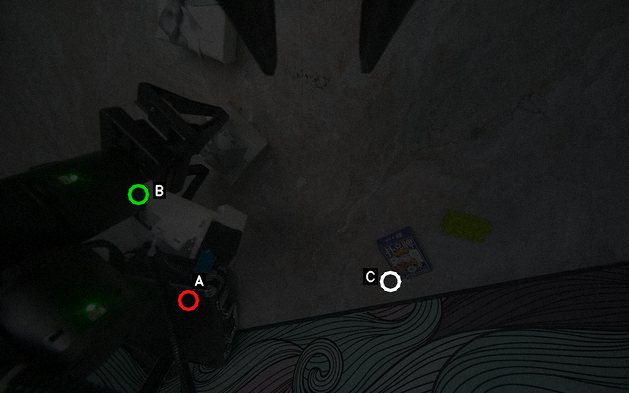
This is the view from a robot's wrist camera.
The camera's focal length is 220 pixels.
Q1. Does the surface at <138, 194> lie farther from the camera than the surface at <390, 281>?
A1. No.

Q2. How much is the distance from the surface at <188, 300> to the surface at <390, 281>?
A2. 391 mm.

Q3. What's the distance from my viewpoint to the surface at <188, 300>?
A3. 420 mm.

